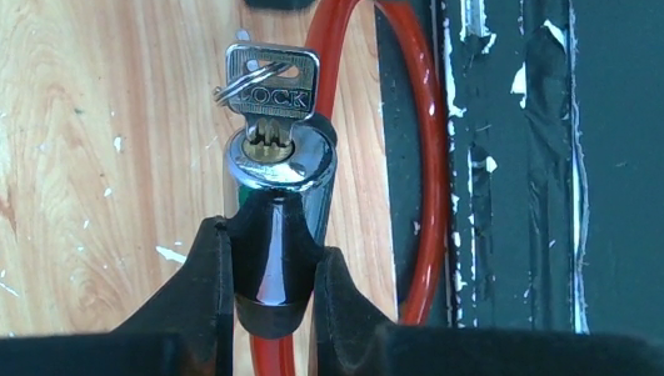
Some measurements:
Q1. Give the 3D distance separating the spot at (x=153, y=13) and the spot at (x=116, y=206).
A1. ~0.101 m

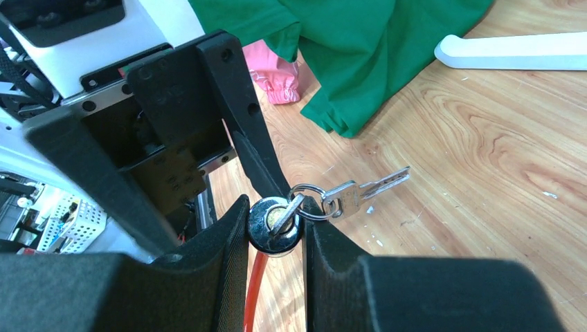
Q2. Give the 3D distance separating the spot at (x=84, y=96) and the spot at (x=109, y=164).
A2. ~0.035 m

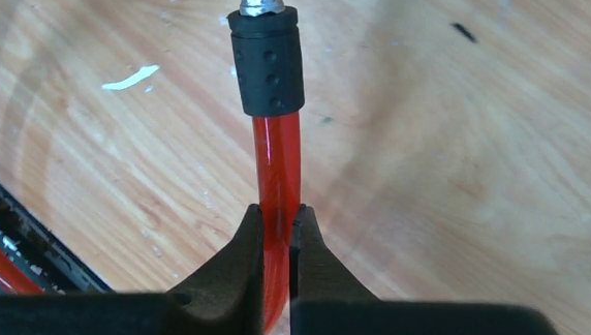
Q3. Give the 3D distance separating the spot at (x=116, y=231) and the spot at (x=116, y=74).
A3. ~0.082 m

